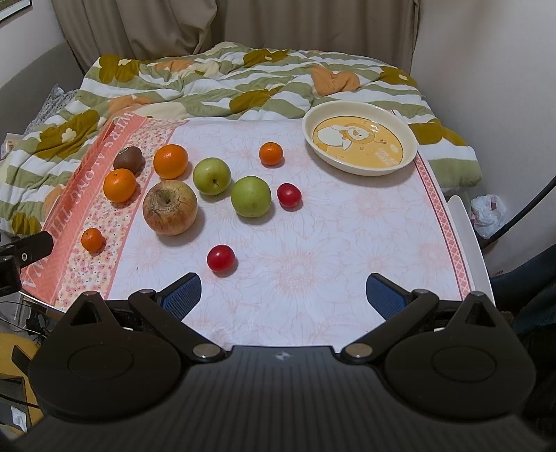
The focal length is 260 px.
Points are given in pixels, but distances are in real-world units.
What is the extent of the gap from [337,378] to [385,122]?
1.627ft

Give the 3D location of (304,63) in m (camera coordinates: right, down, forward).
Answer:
(0.105, -0.690, 1.044)

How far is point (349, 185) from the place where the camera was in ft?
1.24

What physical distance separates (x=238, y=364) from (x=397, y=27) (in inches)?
66.48

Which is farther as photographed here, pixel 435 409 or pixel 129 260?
pixel 129 260

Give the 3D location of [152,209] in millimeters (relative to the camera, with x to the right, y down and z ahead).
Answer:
(-156, -5, 287)

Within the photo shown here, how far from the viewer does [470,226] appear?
281 millimetres

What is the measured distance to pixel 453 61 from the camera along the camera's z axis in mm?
792

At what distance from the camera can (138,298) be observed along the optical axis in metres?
0.08

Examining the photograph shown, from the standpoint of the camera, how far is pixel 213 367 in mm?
50

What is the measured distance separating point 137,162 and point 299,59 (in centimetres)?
98.5

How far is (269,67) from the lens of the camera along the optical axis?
1.05m

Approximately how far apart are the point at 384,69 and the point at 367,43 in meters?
0.41

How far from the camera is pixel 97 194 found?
380mm

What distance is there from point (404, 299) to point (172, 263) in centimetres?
28.6

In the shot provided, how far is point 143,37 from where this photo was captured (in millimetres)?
1077

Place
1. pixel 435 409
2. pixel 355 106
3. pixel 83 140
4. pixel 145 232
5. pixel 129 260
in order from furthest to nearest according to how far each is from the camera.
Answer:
pixel 83 140, pixel 355 106, pixel 145 232, pixel 129 260, pixel 435 409

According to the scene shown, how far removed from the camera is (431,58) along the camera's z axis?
0.96 meters

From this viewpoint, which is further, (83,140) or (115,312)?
(83,140)

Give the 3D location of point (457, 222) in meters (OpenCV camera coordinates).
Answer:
(0.252, 0.012, 0.310)

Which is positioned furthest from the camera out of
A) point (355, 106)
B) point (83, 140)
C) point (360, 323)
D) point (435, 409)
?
point (83, 140)

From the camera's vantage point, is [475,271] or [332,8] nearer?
[475,271]

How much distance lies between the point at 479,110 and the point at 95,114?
1549 millimetres
